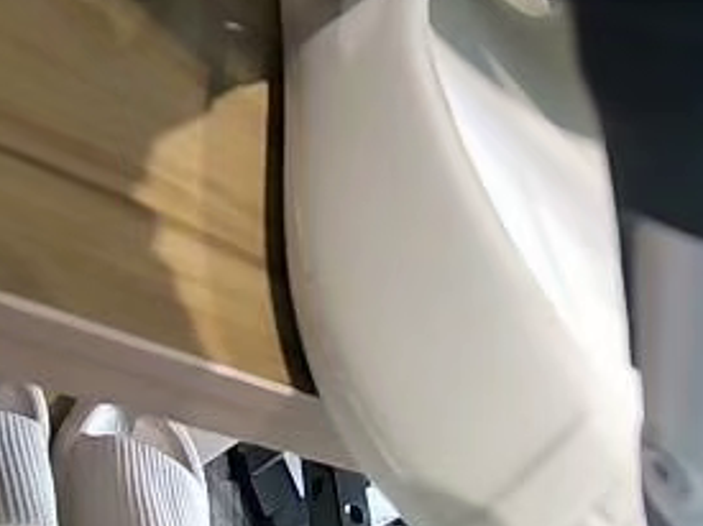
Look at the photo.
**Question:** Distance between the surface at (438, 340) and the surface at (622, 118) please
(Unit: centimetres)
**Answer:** 7.4

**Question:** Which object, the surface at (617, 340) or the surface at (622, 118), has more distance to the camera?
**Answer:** surface at (617, 340)

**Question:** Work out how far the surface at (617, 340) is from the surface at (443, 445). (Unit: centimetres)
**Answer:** 4.3

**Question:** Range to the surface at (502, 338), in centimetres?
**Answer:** 13.7

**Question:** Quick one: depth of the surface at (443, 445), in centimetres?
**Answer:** 13.8

